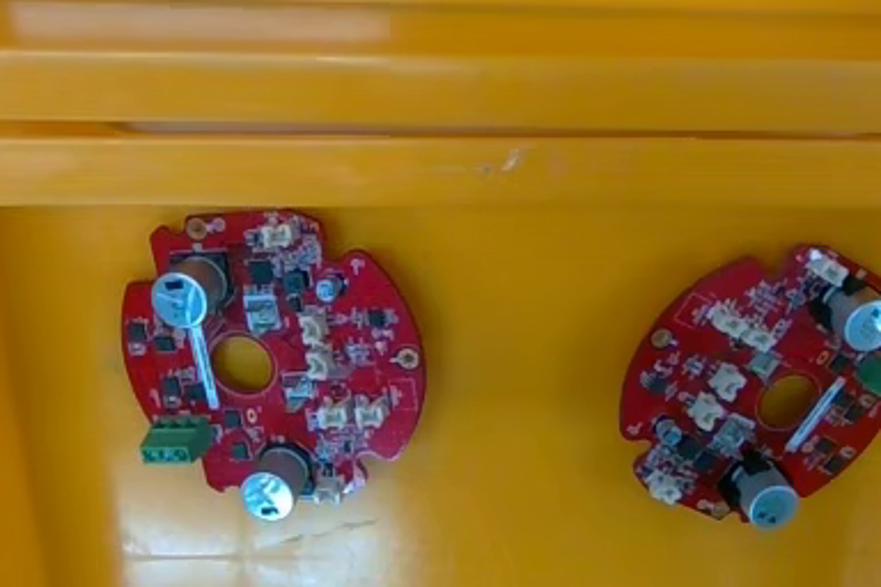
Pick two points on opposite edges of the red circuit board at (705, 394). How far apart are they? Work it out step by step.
Physical size ~ 7.6 cm
Edge pixels: (620, 416), (861, 356)
Size in pixels = sqrt((861 - 620)**2 + (416 - 356)**2) = 248 px
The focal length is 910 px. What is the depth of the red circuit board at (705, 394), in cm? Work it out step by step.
Depth = focal length * physical size / size in pixels = 910 * 7.6 / 248 = 27.9 cm
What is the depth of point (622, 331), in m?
0.271
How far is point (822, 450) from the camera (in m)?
0.283
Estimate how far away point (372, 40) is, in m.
0.203
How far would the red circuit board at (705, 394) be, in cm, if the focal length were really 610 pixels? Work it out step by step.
Depth = focal length * physical size / size in pixels = 610 * 7.6 / 248 = 18.7 cm
